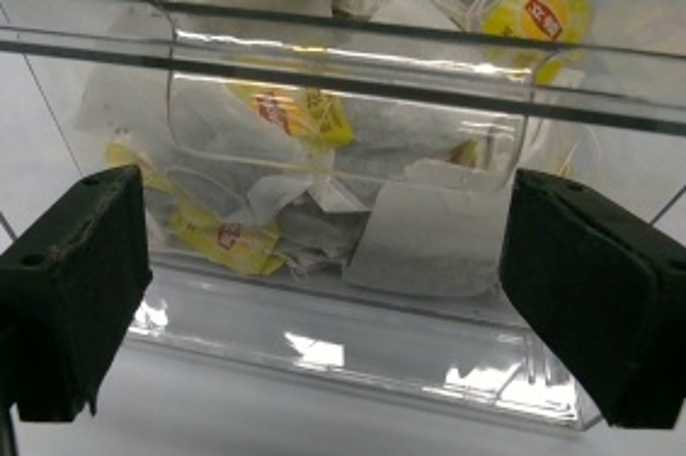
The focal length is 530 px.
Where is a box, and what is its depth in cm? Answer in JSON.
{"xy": [180, 64], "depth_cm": 7.9}
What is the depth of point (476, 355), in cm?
16.0
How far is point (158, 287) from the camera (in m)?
0.175
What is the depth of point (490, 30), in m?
0.156
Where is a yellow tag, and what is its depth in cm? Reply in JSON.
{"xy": [236, 246], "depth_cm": 16.1}
